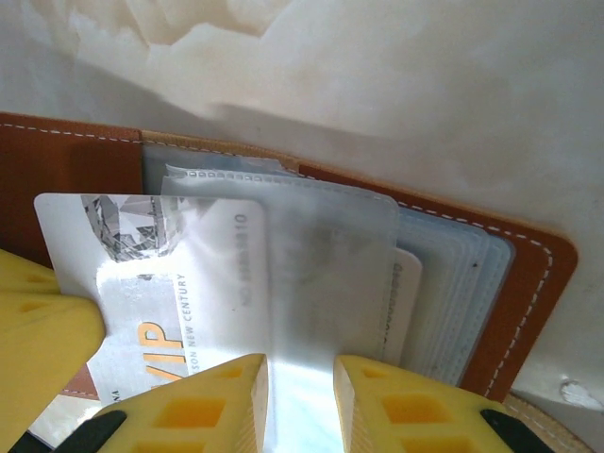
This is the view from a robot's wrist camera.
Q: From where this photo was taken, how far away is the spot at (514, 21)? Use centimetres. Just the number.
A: 6.0
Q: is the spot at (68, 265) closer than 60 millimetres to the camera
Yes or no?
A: No.
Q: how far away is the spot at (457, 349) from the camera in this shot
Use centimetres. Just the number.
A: 8.0
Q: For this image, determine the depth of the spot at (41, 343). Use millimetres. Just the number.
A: 84
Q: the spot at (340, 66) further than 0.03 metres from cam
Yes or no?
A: Yes.
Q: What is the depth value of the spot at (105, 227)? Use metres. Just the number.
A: 0.087
